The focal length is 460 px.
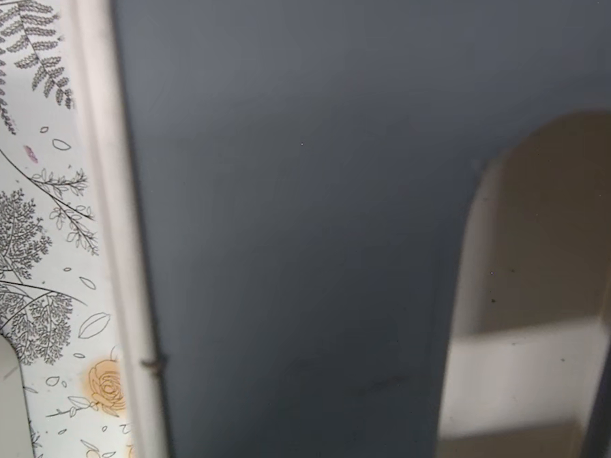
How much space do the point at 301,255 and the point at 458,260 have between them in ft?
0.070

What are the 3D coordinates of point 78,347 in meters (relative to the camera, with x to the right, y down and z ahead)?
(-0.113, 0.055, 0.219)

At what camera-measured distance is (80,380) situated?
222 millimetres

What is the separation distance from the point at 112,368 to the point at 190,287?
7.31 inches

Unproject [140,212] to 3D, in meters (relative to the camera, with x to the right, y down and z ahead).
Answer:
(-0.021, -0.002, 0.058)

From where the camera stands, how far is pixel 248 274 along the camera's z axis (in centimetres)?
6.1

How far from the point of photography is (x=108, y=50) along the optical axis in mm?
53

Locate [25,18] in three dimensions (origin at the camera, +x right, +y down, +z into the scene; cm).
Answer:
(-11.6, -8.1, 19.1)

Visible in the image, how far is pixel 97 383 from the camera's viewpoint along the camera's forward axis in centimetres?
22.1

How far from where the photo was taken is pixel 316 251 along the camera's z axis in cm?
6.1

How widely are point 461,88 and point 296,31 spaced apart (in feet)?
0.068

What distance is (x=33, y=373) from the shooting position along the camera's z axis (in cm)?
22.5

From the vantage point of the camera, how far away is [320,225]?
0.199 feet

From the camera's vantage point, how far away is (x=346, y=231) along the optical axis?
0.200 ft

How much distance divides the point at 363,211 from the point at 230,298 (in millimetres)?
21

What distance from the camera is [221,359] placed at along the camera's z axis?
2.53 inches

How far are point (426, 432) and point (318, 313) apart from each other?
0.026 meters

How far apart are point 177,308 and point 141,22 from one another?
0.109 feet
